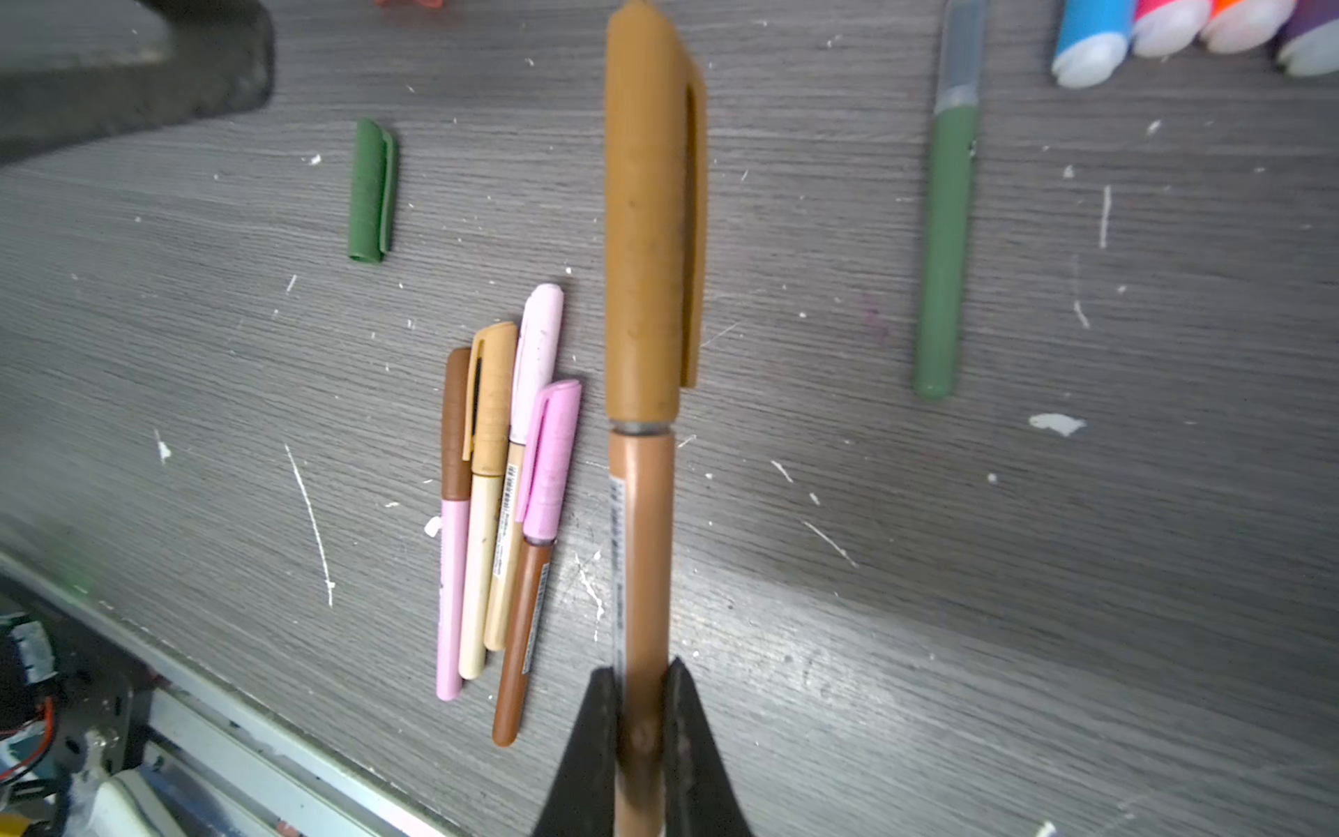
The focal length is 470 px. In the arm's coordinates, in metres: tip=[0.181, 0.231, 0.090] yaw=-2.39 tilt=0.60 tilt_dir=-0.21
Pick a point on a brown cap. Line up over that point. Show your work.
Brown cap: pixel (495, 341)
Where the gripper would land: (715, 575)
Error right in the picture ≈ -0.083 m
Error up in the picture ≈ 0.081 m
Picture right, in the arm's axes = (cos(yaw), sin(yaw)) = (cos(-2.39), sin(-2.39)) = (-0.731, -0.683)
Picture up, in the arm's axes = (-sin(yaw), cos(yaw)) = (0.683, -0.731)
Move = error right × picture right + error up × picture up = -0.083 × (-0.731, -0.683) + 0.081 × (0.683, -0.731) = (0.116, -0.003) m
Goal = tip + move = (0.181, 0.231) + (0.116, -0.003) = (0.297, 0.228) m
Distance to move = √(0.116² + (-0.003)²) = 0.116 m
Already lined up (within 0.02 m)? 0.116 ≥ 0.02, so no
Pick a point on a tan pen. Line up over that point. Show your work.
Tan pen: pixel (653, 79)
Where the gripper would land: (715, 575)
Error right in the picture ≈ 0.013 m (measured parallel to the ground, though from here the point appears left of the landing spot)
Error up in the picture ≈ 0.097 m
Picture right, in the arm's axes = (cos(yaw), sin(yaw)) = (cos(-2.39), sin(-2.39)) = (-0.731, -0.683)
Picture up, in the arm's axes = (-sin(yaw), cos(yaw)) = (0.683, -0.731)
Move = error right × picture right + error up × picture up = 0.013 × (-0.731, -0.683) + 0.097 × (0.683, -0.731) = (0.057, -0.080) m
Goal = tip + move = (0.181, 0.231) + (0.057, -0.080) = (0.238, 0.151) m
Distance to move = √(0.057² + (-0.080)²) = 0.098 m
Already lined up (within 0.02 m)? 0.098 ≥ 0.02, so no
